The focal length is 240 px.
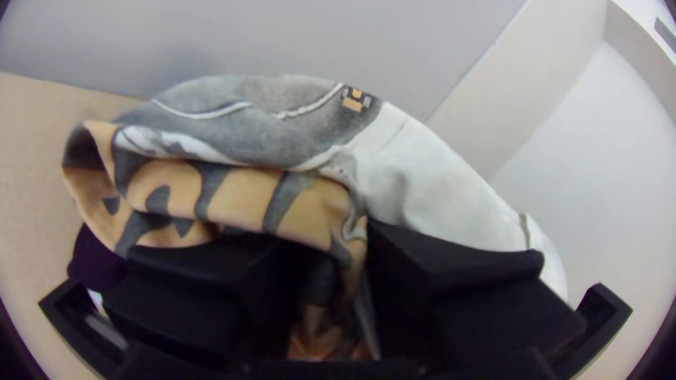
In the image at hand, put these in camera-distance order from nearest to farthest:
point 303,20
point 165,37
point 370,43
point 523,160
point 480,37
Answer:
1. point 165,37
2. point 303,20
3. point 370,43
4. point 480,37
5. point 523,160

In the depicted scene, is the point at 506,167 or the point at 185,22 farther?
the point at 506,167

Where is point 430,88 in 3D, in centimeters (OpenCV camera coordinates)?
(19.1, -15.2, 46.3)

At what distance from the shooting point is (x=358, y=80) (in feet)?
1.264

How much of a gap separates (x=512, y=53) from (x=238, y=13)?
1.952 feet

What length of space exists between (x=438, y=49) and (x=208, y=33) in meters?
0.378

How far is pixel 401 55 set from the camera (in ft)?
1.224

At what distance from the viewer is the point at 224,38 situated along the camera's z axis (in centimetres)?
24.7

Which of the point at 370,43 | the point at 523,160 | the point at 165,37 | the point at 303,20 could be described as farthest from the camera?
the point at 523,160

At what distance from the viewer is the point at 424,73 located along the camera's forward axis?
1.392 ft

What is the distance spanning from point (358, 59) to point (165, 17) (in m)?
0.283

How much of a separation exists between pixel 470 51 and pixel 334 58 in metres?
0.303

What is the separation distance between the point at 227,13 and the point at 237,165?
0.250 meters

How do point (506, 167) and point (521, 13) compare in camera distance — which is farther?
point (506, 167)

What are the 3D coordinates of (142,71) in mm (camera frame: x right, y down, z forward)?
(-252, -116, 218)

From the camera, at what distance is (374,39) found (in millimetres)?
332

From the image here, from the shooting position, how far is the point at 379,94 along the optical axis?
42.7 centimetres

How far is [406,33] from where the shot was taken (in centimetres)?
34.0

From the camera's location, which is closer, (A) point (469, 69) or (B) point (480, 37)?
(B) point (480, 37)

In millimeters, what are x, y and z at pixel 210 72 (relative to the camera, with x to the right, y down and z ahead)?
(-169, -117, 273)

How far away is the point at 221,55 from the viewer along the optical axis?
10.35 inches

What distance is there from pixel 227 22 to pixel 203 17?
1.28 inches

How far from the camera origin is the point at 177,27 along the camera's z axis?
206 millimetres
